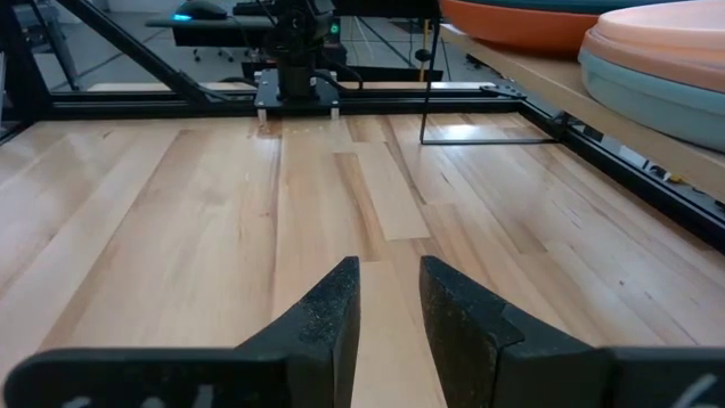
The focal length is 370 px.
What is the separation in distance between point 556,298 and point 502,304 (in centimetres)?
23.4

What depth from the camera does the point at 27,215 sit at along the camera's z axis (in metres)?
0.33

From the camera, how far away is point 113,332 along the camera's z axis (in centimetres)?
23.3

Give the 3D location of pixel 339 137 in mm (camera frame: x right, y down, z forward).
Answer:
(-31, -90, 497)

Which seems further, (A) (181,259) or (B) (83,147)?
(B) (83,147)

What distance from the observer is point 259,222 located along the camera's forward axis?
33.5 cm

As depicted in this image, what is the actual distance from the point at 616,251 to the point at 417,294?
18.8cm

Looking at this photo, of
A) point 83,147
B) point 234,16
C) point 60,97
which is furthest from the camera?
point 234,16

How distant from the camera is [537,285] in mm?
282

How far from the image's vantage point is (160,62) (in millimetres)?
505

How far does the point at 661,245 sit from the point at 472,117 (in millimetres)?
314

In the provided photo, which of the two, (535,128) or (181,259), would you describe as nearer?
(181,259)

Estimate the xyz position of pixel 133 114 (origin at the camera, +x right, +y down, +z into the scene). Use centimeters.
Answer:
(-32.8, -12.8, 52.4)

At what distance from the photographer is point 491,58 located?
29.6 cm

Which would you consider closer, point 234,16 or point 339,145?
point 339,145

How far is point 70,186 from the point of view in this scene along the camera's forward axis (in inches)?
14.69

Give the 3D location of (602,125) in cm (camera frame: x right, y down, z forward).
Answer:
(12.0, -3.9, 18.4)

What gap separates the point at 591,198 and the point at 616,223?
1.71 inches

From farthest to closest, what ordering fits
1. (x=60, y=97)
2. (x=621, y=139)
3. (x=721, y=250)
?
1. (x=60, y=97)
2. (x=721, y=250)
3. (x=621, y=139)

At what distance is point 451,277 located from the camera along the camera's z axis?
89 millimetres

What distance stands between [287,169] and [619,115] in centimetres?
32.1

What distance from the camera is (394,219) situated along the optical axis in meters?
0.35

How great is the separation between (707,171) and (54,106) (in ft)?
2.24
